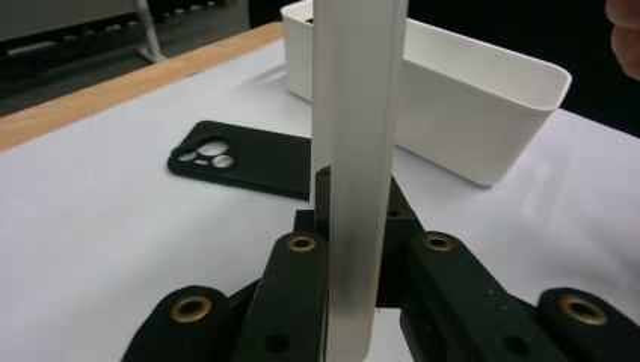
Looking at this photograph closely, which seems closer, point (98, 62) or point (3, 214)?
point (3, 214)

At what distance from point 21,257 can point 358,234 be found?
0.272 m

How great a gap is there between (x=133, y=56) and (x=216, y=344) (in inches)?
80.72

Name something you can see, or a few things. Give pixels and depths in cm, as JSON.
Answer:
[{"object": "matte black phone case", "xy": [242, 156], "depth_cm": 30.7}]

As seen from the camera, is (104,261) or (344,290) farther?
(104,261)

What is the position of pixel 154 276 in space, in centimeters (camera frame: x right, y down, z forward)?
(-11.5, 6.6, 22.7)

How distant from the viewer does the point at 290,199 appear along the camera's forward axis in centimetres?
28.8

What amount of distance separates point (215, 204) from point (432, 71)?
21.6cm

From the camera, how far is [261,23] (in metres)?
1.424

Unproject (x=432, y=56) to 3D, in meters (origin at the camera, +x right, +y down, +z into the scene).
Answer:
(0.125, -0.140, 0.365)

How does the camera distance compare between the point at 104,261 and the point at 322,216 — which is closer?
the point at 322,216

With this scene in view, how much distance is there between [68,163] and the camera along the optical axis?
0.296 meters

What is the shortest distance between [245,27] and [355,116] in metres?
2.307

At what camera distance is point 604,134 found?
1.338 feet

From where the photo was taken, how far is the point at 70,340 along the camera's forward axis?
0.195 meters

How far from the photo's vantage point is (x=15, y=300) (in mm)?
209

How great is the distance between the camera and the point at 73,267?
0.227 m

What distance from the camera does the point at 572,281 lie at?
0.253 meters
